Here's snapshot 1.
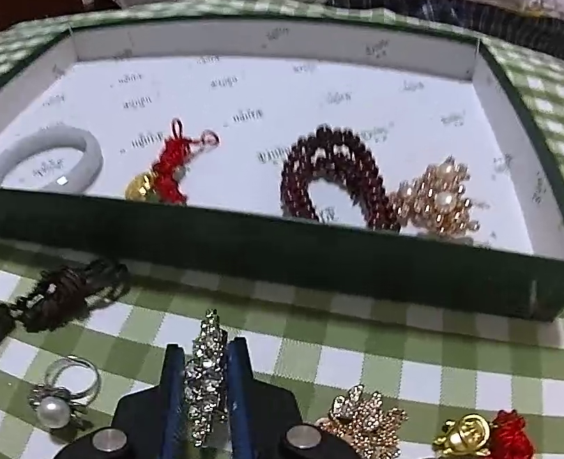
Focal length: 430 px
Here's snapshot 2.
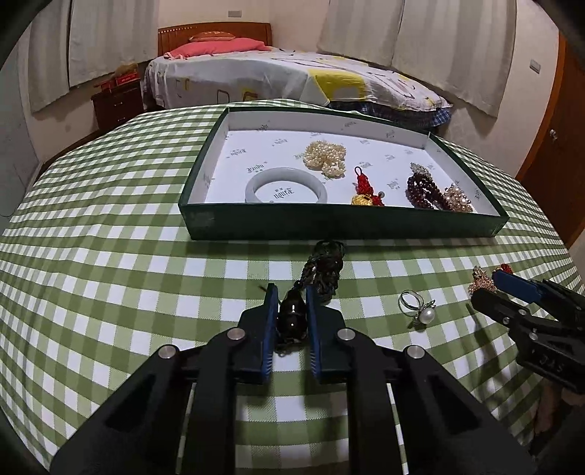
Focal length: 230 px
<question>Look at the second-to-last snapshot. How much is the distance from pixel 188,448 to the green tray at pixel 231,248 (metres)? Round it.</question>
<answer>0.07 m</answer>
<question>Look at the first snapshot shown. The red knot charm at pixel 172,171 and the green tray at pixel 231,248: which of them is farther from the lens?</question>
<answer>The red knot charm</answer>
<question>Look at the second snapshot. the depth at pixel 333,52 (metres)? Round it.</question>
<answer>1.54 m</answer>
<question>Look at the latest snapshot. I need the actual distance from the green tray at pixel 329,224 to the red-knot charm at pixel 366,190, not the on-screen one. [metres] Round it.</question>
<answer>0.07 m</answer>
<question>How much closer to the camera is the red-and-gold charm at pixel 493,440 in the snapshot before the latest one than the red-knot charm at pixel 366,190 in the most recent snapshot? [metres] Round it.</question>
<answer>0.09 m</answer>
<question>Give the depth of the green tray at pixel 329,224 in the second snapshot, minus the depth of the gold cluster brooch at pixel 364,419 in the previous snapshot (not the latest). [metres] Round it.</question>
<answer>0.03 m</answer>
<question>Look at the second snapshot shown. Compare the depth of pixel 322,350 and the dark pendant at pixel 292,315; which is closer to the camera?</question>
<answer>Pixel 322,350</answer>
